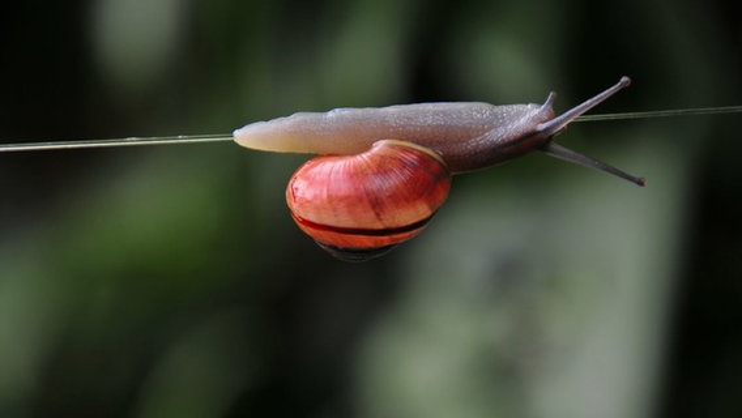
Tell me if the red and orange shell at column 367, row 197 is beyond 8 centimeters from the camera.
yes
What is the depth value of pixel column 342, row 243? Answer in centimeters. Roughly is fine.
It's 14 centimeters away.
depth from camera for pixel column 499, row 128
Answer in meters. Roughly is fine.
Approximately 0.15 meters.
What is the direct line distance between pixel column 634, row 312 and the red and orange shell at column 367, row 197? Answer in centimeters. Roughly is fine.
I'd say 8 centimeters.
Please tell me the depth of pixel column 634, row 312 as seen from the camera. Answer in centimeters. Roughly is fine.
Around 20 centimeters.
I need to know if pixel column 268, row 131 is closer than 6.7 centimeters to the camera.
no
